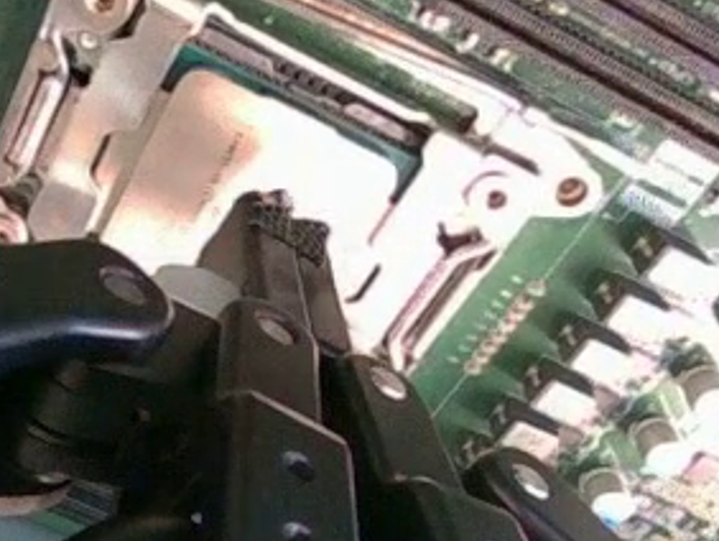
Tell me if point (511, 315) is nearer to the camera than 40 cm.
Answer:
Yes
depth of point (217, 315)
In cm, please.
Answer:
12 cm
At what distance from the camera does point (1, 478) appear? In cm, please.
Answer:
10 cm
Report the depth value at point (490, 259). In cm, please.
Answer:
18 cm
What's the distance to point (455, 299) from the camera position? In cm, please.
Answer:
18 cm
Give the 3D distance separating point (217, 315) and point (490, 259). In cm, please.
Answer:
7 cm
